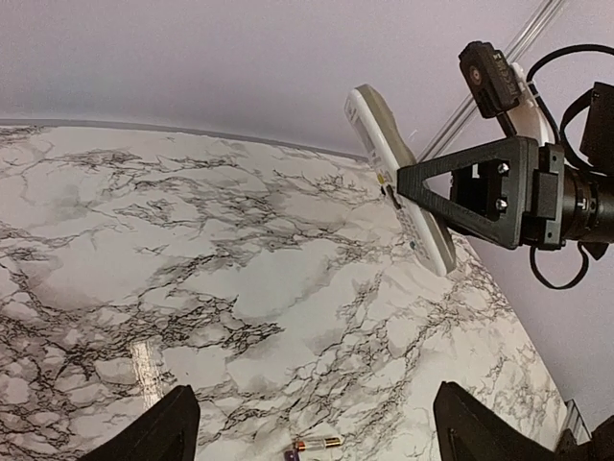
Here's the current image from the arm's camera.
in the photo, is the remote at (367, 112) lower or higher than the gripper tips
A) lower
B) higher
B
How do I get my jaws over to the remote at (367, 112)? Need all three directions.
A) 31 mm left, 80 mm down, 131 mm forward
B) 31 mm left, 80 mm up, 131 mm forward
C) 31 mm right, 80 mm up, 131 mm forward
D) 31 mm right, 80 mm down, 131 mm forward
C
